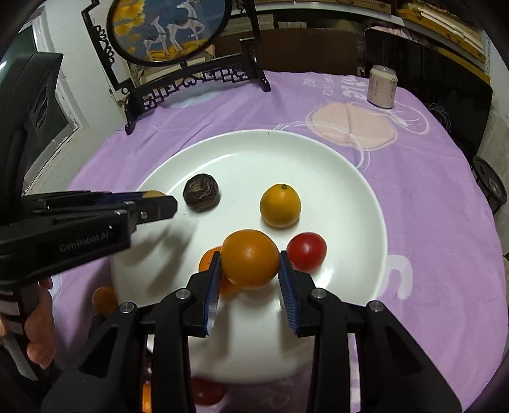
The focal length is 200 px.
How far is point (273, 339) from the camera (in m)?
0.120
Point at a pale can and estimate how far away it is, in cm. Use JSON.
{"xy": [382, 86], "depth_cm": 27.6}
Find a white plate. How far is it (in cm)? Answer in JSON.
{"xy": [318, 152], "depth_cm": 20.0}
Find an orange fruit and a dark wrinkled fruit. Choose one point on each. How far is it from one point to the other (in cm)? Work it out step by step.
Orange fruit: pixel (104, 300), depth ≈ 13.1 cm
Dark wrinkled fruit: pixel (201, 191), depth ≈ 19.3 cm
Difference in the image plane ≈ 13.9 cm
Depth difference = 19.3 − 13.1 = 6.2 cm
Total distance = √(difference in the image plane² + depth difference²) = √(13.9² + 6.2²) = 15.2 cm
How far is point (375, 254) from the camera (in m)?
0.126
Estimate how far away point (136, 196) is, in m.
0.135
